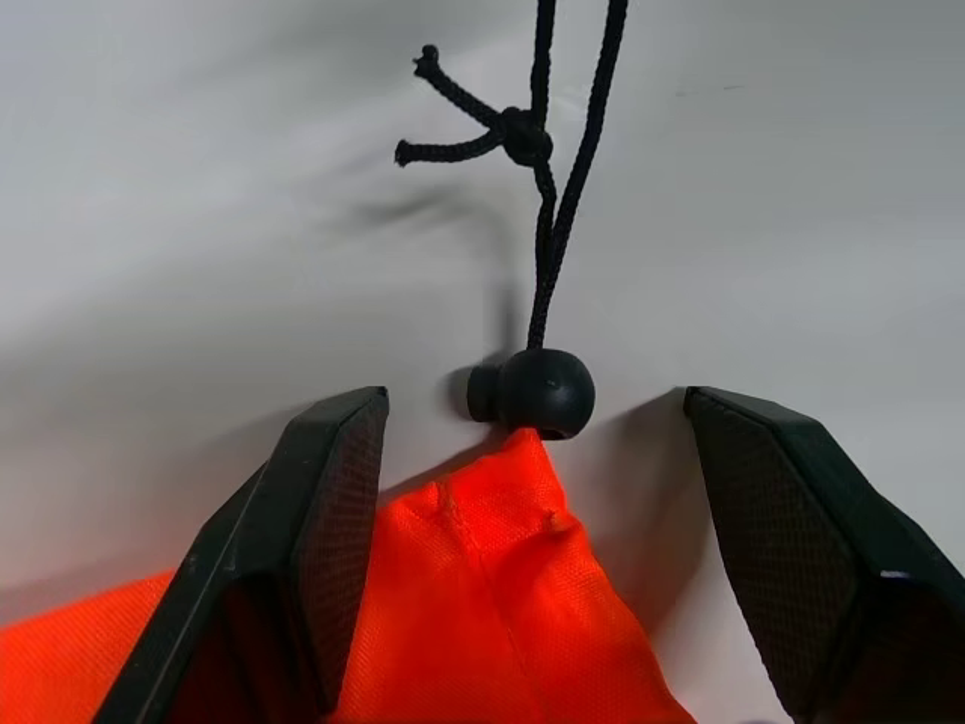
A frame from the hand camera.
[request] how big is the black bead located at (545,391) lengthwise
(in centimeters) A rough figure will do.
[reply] 2
